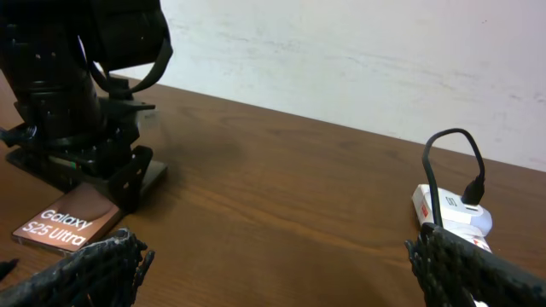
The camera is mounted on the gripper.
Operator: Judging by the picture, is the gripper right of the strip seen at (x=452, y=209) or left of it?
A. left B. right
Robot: A
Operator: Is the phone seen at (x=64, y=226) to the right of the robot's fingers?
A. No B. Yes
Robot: A
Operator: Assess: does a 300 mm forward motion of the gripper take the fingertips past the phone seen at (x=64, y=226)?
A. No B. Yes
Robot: B
